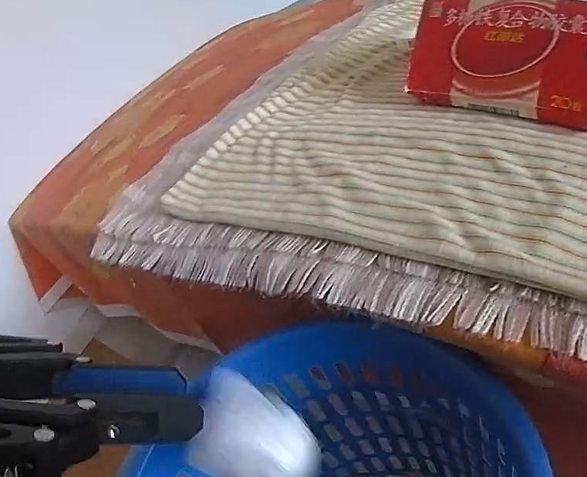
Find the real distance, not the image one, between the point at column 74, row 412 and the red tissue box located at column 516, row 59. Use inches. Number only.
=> 11.2
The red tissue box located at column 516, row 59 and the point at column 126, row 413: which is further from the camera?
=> red tissue box located at column 516, row 59
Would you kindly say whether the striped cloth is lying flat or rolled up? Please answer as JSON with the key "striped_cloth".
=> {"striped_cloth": "lying flat"}
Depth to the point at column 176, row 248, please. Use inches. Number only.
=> 12.7
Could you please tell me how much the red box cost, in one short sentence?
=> I can't tell the red box's price from the photo.
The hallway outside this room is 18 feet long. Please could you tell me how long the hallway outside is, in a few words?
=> 18 feet long
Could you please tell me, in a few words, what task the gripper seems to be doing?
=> Moving a white object at a basket
